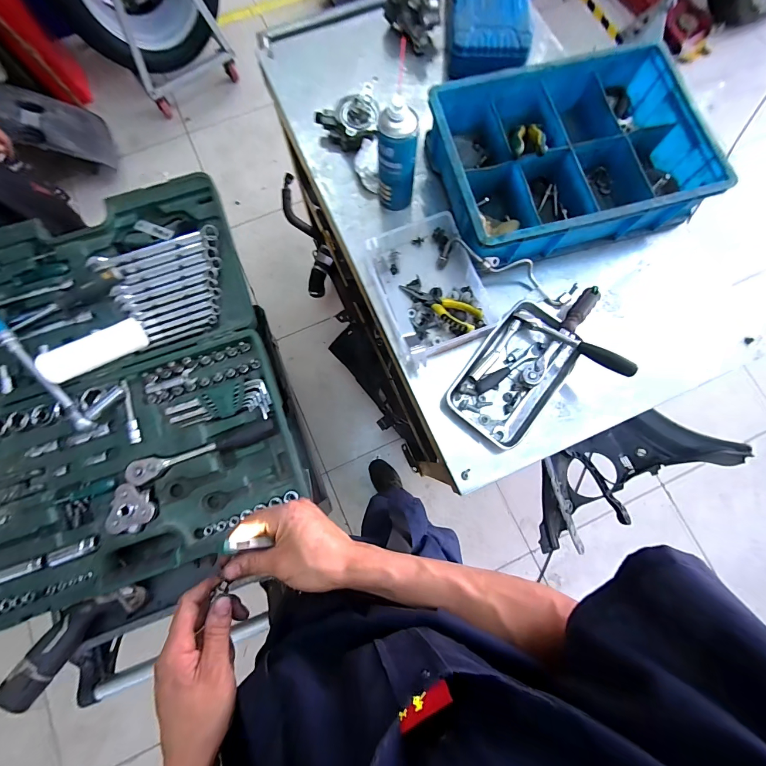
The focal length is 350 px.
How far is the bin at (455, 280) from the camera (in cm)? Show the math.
Opposite edges: (403, 225), (455, 345)
True span ≈ 23.2 cm
Apparent span = √((455 - 403)² + (345 - 225)²) = 131 px
Depth = focal length · true span / apparent span = 350 · 23.2 / 131 = 62.0 cm
